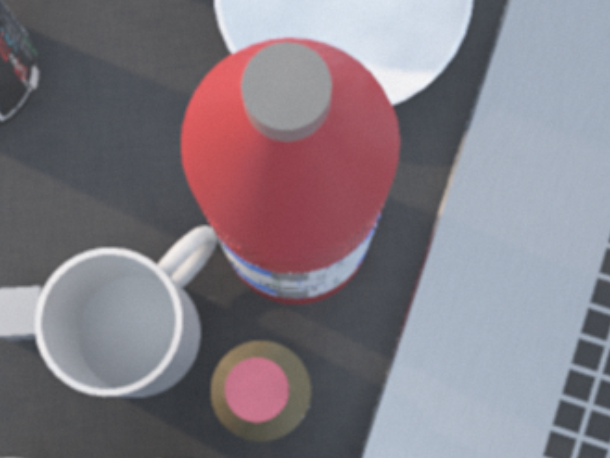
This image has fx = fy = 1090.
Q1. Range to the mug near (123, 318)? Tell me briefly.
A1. I'd say 25.9 inches.

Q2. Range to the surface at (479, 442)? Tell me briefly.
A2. I'd say 25.1 inches.

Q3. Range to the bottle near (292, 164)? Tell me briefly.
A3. I'd say 15.4 inches.

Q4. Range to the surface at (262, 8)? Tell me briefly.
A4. I'd say 26.9 inches.

